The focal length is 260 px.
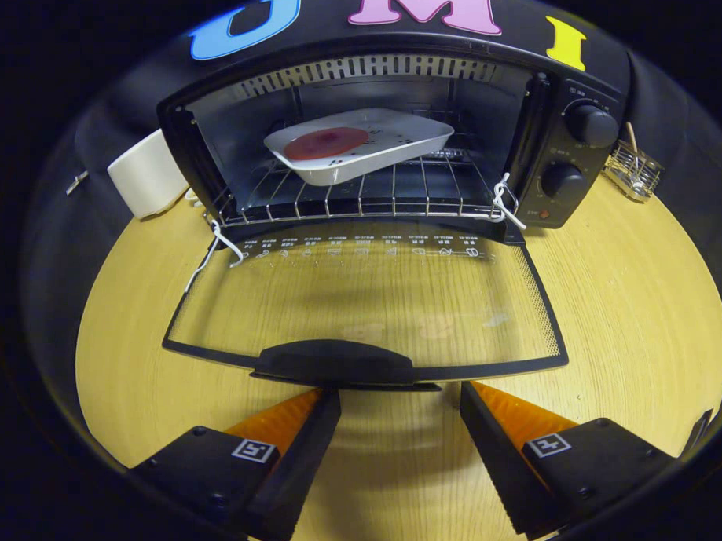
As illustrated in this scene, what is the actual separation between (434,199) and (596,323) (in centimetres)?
18.5

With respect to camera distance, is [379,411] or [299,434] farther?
[379,411]

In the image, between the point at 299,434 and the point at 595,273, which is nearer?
the point at 299,434

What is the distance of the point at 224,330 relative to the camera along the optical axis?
19.5 cm

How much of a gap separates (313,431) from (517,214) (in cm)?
22.5

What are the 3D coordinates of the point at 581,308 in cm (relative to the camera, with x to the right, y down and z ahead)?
(18.6, 3.6, 15.8)

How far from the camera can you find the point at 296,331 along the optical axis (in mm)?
187

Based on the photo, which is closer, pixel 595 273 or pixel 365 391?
pixel 365 391

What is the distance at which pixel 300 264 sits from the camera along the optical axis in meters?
0.23

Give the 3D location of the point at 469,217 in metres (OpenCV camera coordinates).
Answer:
(0.078, -0.046, 0.173)

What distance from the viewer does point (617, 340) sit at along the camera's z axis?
0.423ft

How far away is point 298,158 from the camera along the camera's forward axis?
0.609 feet

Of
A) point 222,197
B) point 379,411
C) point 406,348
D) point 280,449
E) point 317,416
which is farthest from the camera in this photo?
point 222,197

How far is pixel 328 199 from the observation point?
189 mm

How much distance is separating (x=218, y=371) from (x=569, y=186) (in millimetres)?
321

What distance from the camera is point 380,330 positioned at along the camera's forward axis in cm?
17.8

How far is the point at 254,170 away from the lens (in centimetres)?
23.7

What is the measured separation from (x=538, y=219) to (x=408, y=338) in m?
0.17

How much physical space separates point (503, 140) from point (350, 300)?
19.5 cm

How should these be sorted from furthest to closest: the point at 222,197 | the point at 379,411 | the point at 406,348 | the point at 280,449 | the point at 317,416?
the point at 222,197 → the point at 406,348 → the point at 379,411 → the point at 317,416 → the point at 280,449

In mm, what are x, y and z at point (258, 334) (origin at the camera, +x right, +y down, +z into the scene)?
(-83, 56, 189)

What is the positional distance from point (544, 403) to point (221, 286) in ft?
0.96

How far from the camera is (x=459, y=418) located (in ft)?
0.42
